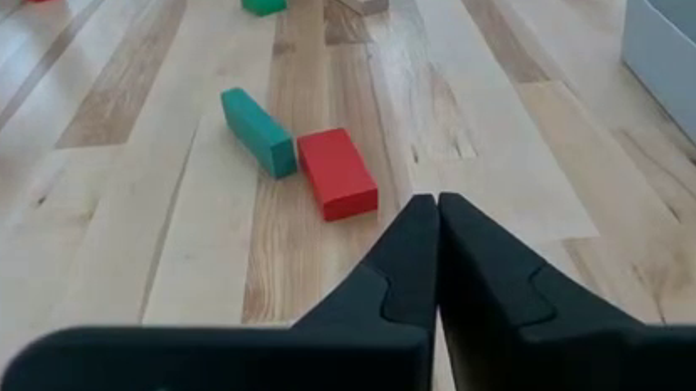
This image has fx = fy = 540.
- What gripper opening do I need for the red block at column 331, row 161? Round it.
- 3 centimetres
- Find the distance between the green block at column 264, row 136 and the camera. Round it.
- 31 centimetres
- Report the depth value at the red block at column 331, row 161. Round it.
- 30 centimetres
